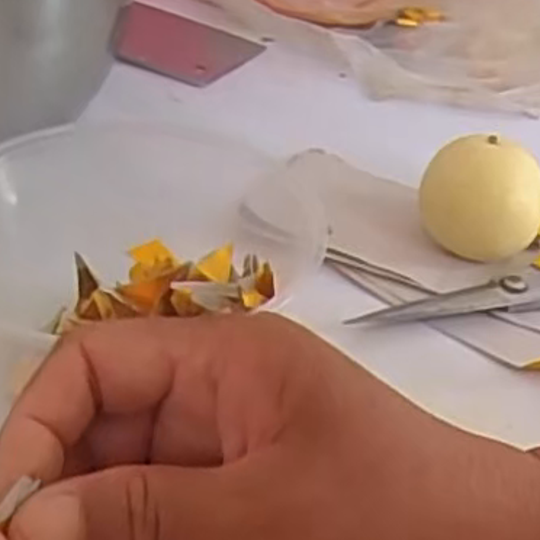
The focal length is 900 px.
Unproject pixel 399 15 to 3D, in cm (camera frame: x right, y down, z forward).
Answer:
(8.7, -17.1, 59.2)

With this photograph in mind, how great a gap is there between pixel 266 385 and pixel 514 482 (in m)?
0.06

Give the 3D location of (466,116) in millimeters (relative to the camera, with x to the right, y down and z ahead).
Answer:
(125, -97, 564)

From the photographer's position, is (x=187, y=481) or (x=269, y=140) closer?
(x=187, y=481)

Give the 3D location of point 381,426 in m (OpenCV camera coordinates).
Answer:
(0.025, 0.035, 0.207)

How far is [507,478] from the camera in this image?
8.20 inches

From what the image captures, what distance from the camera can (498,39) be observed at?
0.59 m

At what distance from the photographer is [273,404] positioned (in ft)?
0.69

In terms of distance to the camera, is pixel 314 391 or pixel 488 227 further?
pixel 488 227

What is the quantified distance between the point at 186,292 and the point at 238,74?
0.966 feet

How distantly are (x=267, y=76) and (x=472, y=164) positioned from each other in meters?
0.19

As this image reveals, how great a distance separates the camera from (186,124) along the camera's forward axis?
548 millimetres

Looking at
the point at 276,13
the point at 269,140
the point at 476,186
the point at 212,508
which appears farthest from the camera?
the point at 276,13

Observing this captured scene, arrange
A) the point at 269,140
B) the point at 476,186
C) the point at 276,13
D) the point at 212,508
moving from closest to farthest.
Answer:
the point at 212,508, the point at 476,186, the point at 269,140, the point at 276,13

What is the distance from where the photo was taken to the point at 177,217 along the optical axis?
0.45 meters

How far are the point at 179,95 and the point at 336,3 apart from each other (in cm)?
14.6

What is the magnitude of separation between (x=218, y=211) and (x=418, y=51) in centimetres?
22.4

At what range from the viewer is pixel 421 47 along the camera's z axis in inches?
23.26

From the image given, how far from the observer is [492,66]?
23.17 inches

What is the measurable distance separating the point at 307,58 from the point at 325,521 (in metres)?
0.45

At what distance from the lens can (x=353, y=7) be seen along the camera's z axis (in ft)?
2.03

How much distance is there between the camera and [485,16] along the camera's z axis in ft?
1.91

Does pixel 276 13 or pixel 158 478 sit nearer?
pixel 158 478
